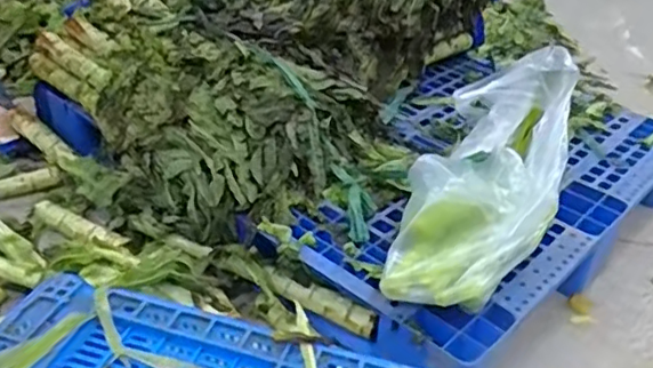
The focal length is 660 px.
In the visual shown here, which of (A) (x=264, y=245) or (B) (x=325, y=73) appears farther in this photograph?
(B) (x=325, y=73)

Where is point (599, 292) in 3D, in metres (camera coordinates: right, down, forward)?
(0.528, 0.208, 1.270)

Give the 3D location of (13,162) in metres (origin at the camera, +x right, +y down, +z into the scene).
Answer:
(-0.759, -0.051, 1.592)

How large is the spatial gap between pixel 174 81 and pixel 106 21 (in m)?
0.347

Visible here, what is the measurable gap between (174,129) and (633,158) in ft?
3.236

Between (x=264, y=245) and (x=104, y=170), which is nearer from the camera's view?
(x=264, y=245)

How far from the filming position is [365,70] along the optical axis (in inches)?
59.18

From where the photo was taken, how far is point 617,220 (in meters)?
1.245

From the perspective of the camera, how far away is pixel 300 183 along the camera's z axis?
1215mm

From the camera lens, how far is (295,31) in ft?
4.478

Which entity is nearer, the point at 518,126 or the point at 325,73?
the point at 518,126

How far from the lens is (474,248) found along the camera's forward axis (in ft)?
3.110

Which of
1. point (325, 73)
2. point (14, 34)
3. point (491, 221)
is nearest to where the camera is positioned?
point (491, 221)

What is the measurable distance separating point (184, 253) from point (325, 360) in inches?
23.18

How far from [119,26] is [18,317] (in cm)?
101.4

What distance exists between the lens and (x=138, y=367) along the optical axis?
0.608 metres

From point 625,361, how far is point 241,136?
778 mm

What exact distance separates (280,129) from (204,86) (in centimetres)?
20.0

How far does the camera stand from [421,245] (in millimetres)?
967

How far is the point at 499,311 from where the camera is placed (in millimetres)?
1008

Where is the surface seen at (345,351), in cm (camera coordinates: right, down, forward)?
(1.8, 16.1, 63.3)

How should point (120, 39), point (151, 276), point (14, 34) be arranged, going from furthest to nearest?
point (14, 34)
point (120, 39)
point (151, 276)

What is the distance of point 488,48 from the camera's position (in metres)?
2.065
